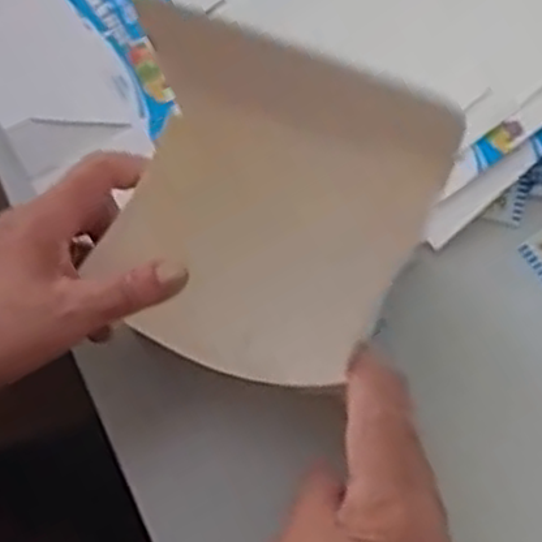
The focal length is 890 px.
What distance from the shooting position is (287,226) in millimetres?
440

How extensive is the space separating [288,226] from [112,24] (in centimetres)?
20.5

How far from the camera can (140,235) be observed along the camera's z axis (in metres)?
0.43

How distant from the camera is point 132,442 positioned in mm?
445

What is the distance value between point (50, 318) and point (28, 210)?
0.06 meters

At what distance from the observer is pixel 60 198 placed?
0.41 metres

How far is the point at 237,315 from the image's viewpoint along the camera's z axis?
466 mm

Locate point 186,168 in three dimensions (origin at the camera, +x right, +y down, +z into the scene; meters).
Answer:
(-0.039, -0.048, 0.419)

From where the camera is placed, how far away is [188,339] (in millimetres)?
464

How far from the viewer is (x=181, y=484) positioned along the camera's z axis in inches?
17.50

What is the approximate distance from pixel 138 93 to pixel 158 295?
0.584 feet

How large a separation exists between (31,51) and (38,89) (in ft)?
0.09

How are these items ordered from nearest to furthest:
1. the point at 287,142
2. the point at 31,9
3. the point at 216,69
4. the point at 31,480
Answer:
the point at 216,69
the point at 287,142
the point at 31,480
the point at 31,9

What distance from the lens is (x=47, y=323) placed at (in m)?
0.39

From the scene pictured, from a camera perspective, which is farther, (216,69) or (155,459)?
(155,459)

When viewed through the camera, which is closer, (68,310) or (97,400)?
(68,310)

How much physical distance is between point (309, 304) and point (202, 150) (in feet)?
0.34

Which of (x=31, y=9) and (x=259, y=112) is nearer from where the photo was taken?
(x=259, y=112)

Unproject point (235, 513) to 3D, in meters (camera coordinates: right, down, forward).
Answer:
(-0.017, 0.117, 0.440)

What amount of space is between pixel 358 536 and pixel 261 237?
15.1 cm

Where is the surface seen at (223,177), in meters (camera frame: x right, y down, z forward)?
(-0.022, -0.044, 0.418)

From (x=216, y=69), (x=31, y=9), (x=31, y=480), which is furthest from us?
(x=31, y=9)

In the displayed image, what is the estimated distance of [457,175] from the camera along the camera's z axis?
1.612 ft
